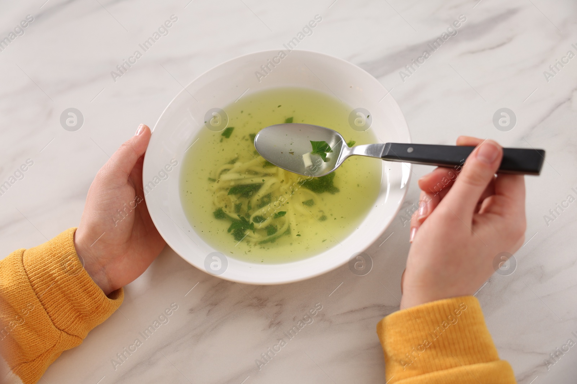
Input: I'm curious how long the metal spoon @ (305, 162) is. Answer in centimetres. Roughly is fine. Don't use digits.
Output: Twenty-three centimetres.
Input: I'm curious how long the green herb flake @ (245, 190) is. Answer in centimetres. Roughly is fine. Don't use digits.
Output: Three centimetres.
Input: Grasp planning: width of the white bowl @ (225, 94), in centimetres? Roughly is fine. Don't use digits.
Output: Twenty-one centimetres.
